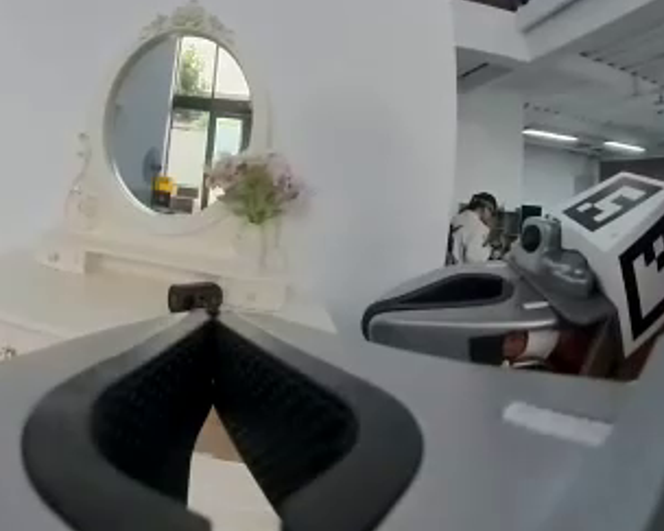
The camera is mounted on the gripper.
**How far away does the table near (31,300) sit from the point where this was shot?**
About 53.9 centimeters.

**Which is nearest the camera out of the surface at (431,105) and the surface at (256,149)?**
The surface at (256,149).

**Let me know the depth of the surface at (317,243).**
About 99.0 centimeters.

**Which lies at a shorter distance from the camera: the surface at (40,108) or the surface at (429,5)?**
The surface at (40,108).

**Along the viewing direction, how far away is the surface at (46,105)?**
About 68.3 centimeters.

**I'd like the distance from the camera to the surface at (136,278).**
About 84.6 centimeters.

